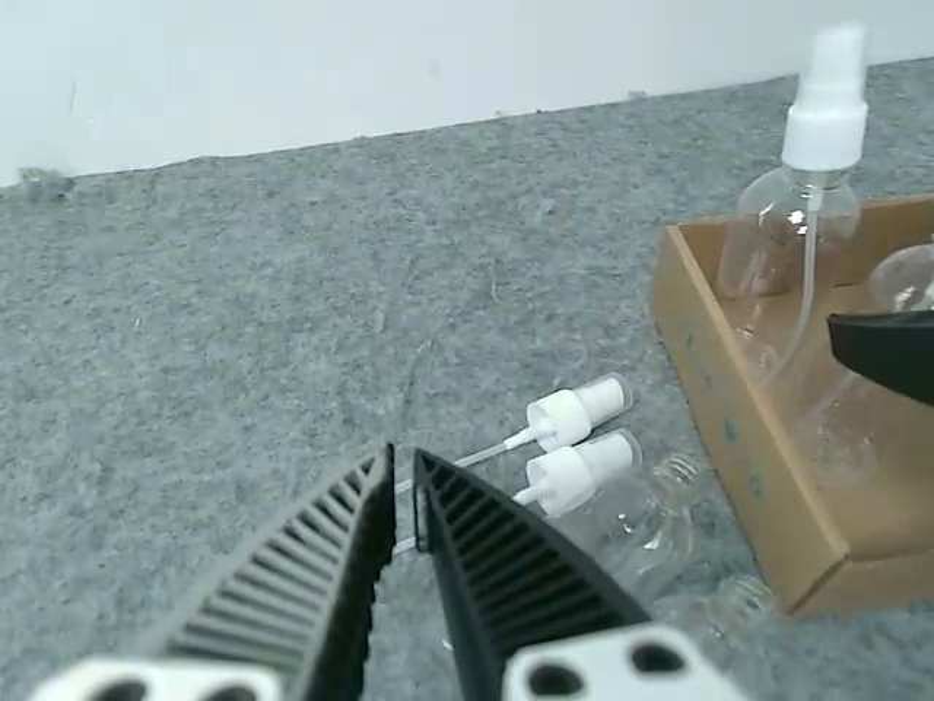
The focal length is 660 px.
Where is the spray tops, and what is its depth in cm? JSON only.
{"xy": [577, 414], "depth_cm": 27.5}
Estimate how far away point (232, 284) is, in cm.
36.9
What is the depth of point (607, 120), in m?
0.447
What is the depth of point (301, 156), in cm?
44.2
